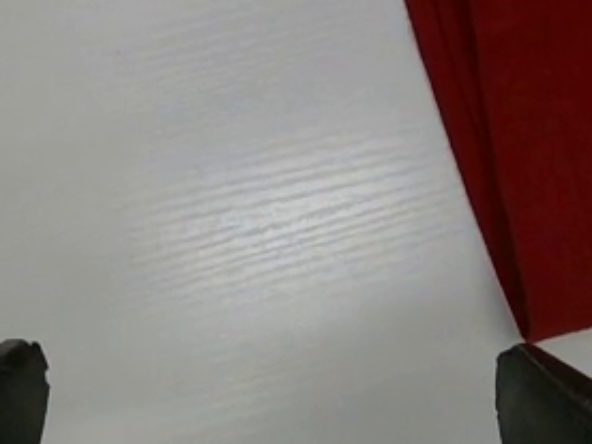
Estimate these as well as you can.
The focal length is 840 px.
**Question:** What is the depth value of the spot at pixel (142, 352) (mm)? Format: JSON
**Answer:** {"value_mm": 301}

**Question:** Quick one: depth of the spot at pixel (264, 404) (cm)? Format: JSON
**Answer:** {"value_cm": 30}

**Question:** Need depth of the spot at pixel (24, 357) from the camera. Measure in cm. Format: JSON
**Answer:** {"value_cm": 14}

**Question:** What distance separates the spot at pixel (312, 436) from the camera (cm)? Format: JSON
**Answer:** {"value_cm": 29}

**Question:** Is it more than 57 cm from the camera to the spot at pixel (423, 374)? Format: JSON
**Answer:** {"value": false}

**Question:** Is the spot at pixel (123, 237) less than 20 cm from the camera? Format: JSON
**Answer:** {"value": false}

